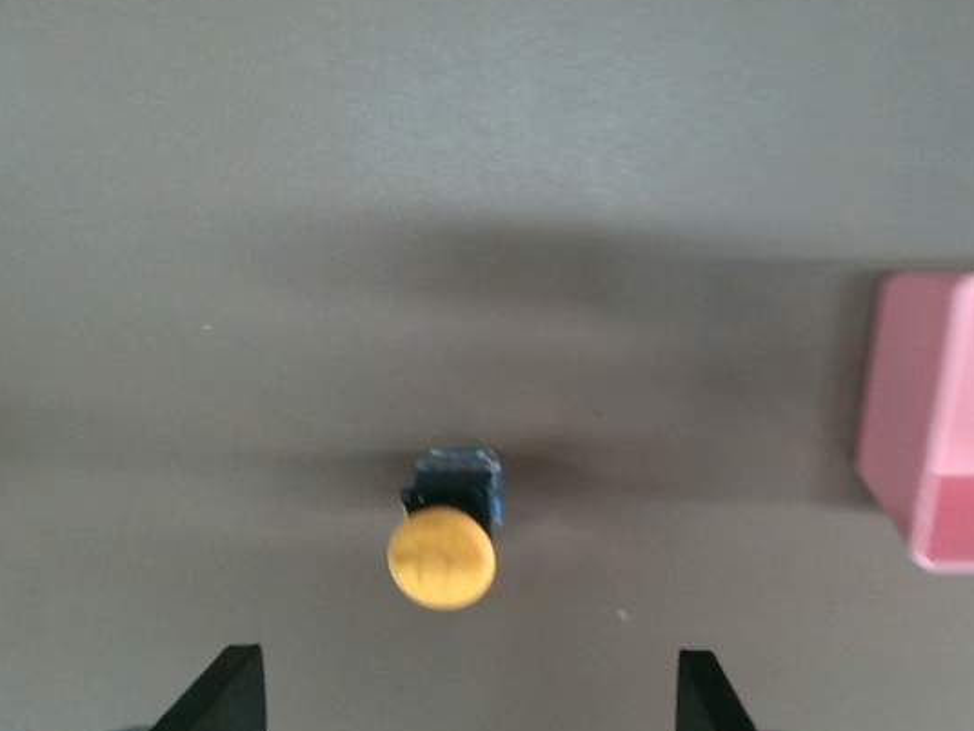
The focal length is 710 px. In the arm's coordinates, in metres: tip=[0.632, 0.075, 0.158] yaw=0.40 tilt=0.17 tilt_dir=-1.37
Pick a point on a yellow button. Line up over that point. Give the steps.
Yellow button: pixel (440, 553)
Spot straight below the gripper: (508, 443)
Offset right in the picture ≈ -0.021 m
Offset up in the picture ≈ -0.016 m
Picture right, in the arm's axes = (cos(yaw), sin(yaw)) = (cos(0.40), sin(0.40)) = (0.921, 0.389)
Picture up, in the arm's axes = (-sin(yaw), cos(yaw)) = (-0.389, 0.921)
Move = offset right × picture right + offset up × picture up = -0.021 × (0.921, 0.389) + (-0.016) × (-0.389, 0.921) = (-0.013, -0.023) m
Target = tip + move = (0.632, 0.075) + (-0.013, -0.023) = (0.619, 0.052) m
Distance to move = √((-0.013)² + (-0.023)²) = 0.026 m
Already lined up (within 0.02 m)? 0.026 ≥ 0.02, so no
